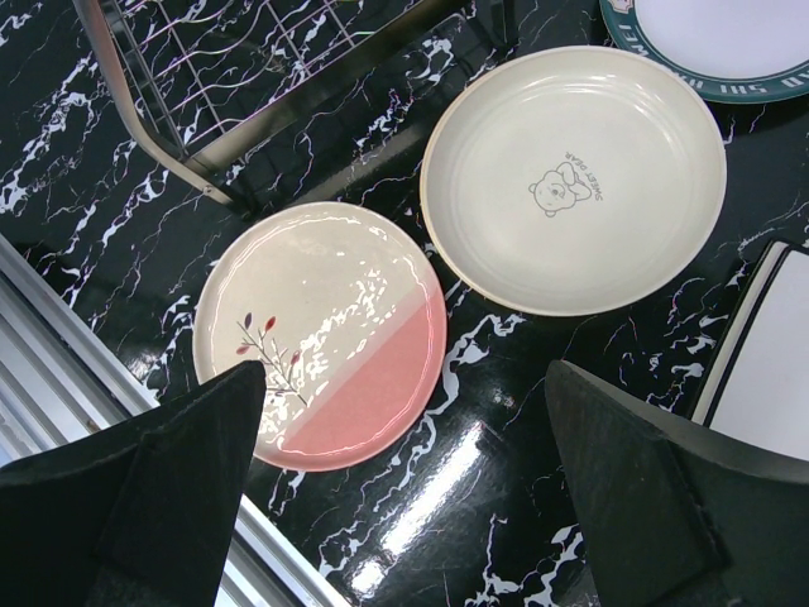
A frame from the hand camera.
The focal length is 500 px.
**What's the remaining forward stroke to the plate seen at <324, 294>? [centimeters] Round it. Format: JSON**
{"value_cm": 18}

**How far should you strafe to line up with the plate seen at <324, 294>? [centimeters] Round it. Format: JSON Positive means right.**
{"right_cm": -7}

